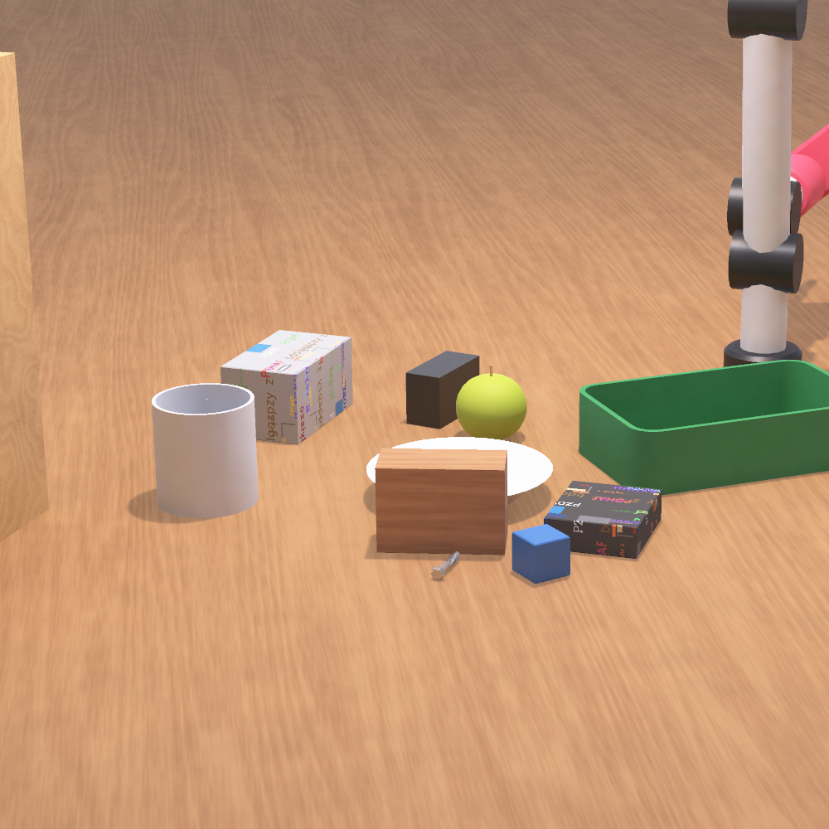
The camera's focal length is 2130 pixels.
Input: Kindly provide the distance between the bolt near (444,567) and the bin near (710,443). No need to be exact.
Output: 1 foot.
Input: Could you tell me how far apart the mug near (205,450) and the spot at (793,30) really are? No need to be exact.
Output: 2 feet.
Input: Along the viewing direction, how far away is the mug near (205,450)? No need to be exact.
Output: 6 feet.
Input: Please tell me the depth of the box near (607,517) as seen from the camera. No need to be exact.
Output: 5 feet.
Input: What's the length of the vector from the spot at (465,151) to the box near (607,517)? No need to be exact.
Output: 5 feet.
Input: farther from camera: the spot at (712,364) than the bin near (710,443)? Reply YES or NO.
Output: YES.
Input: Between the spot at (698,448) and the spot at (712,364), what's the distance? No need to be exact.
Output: 1 foot.
